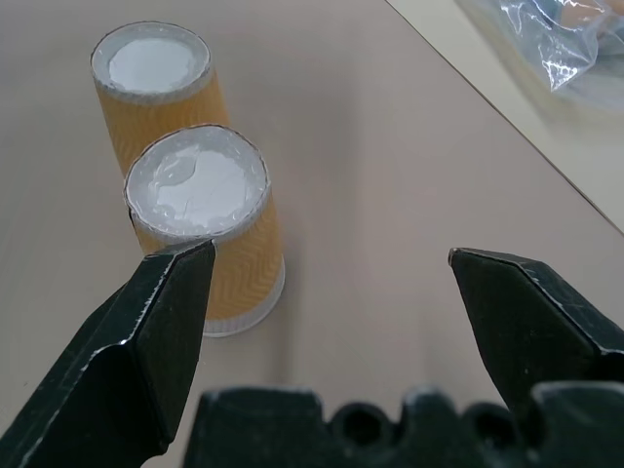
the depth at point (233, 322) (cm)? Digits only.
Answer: 18.5
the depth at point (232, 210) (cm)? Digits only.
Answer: 13.5
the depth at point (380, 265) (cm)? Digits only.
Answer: 22.8
